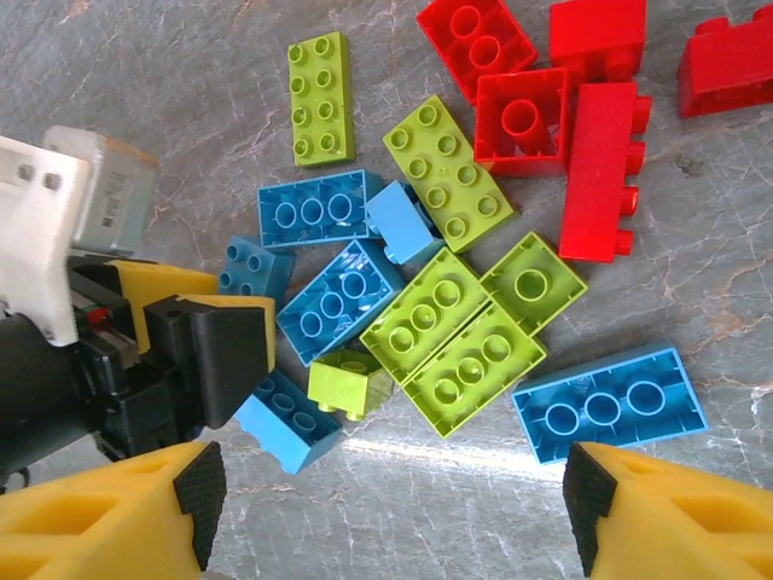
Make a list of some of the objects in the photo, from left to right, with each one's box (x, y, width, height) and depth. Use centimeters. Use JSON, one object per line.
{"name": "blue toy brick", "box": [236, 370, 105, 105], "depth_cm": 24.4}
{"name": "blue toy brick", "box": [258, 170, 125, 78], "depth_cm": 23.9}
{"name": "blue toy brick", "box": [278, 240, 127, 126], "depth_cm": 23.5}
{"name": "green toy brick", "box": [287, 33, 68, 134], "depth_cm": 23.9}
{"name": "green toy brick", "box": [308, 350, 86, 70], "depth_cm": 22.4}
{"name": "green toy brick", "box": [360, 248, 129, 136], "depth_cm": 22.0}
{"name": "blue toy brick", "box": [366, 181, 78, 84], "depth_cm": 20.1}
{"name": "green toy brick", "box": [384, 95, 132, 158], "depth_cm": 20.2}
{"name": "green toy brick", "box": [403, 303, 144, 134], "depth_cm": 21.7}
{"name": "red toy brick", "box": [417, 0, 120, 105], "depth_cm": 19.5}
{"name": "red toy brick", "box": [475, 69, 95, 107], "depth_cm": 17.7}
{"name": "green toy brick", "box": [481, 232, 107, 104], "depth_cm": 19.7}
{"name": "blue toy brick", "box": [513, 343, 195, 121], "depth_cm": 17.9}
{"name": "red toy brick", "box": [550, 0, 96, 86], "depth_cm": 16.7}
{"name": "red toy brick", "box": [559, 82, 93, 180], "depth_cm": 16.7}
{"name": "red toy brick", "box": [679, 4, 94, 113], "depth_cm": 15.2}

